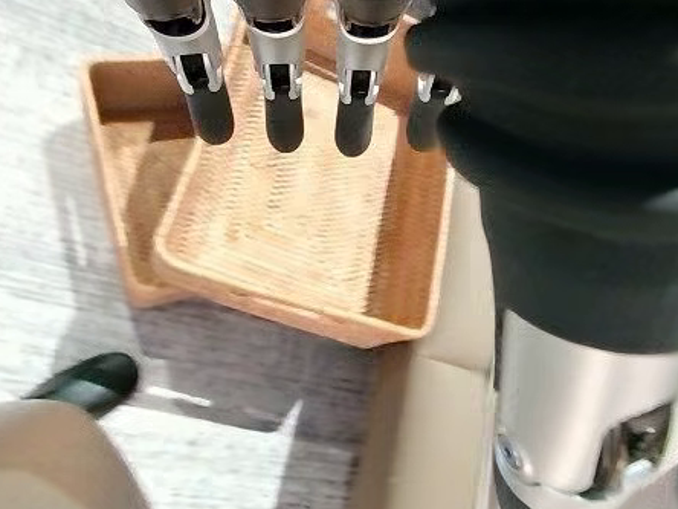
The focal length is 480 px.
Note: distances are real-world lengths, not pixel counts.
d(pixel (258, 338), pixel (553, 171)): 61 centimeters.
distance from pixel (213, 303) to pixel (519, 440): 57 centimeters.
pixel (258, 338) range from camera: 65 centimeters.
